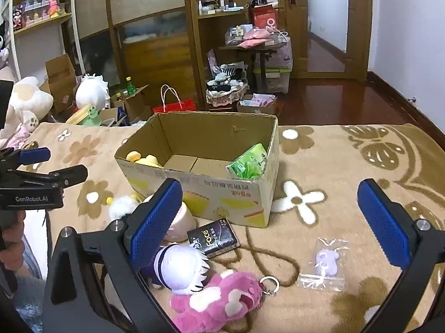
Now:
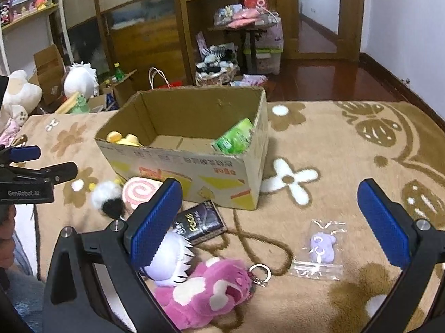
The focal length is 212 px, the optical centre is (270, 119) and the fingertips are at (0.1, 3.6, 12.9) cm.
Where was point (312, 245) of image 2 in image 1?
[317, 260]
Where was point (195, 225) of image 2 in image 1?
[211, 241]
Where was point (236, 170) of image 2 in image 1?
[251, 193]
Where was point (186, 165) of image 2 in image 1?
[205, 187]
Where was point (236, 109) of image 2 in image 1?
[250, 134]
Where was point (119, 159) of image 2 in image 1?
[138, 177]
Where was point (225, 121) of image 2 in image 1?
[239, 145]
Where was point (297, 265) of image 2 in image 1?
[304, 278]
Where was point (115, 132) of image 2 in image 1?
[134, 152]
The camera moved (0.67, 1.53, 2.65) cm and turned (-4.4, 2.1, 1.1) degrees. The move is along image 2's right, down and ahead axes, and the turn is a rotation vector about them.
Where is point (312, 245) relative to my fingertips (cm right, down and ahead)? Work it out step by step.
Match in image 1: (317, 260)
Lens distortion: too large to triangulate
Depth ≈ 20.8 cm
Right of the camera ≈ 4.8 cm
Down from the camera ≈ 14.3 cm
From the fingertips = (right, down, depth) - fingertips = (4.8, 14.3, 20.8) - (0.1, 3.6, 12.9) = (4.7, 10.7, 7.9) cm
Between the fingers? no
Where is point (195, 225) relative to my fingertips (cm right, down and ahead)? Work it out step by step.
Match in image 1: (211, 241)
Lens distortion: too large to triangulate
Depth ≈ 22.5 cm
Right of the camera ≈ -9.2 cm
Down from the camera ≈ 13.0 cm
From the fingertips = (right, down, depth) - fingertips = (-9.2, 13.0, 22.5) - (0.1, 3.6, 12.9) = (-9.3, 9.4, 9.6) cm
Between the fingers? no
